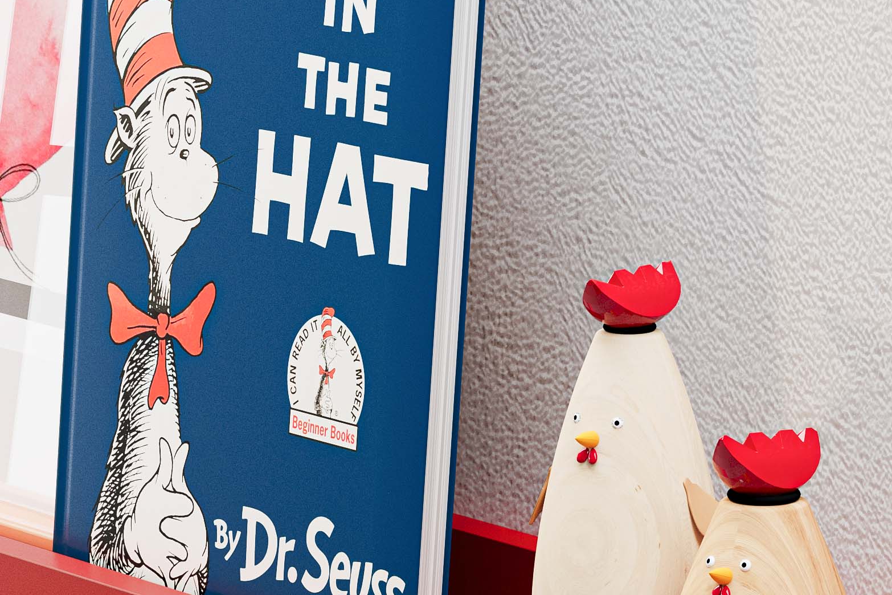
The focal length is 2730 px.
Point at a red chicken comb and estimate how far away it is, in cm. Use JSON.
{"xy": [768, 461], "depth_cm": 72.7}
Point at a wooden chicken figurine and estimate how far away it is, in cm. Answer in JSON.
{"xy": [616, 509], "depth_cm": 75.4}
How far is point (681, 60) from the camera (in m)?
0.82
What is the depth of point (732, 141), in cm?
81.7
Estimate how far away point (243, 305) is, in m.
0.84
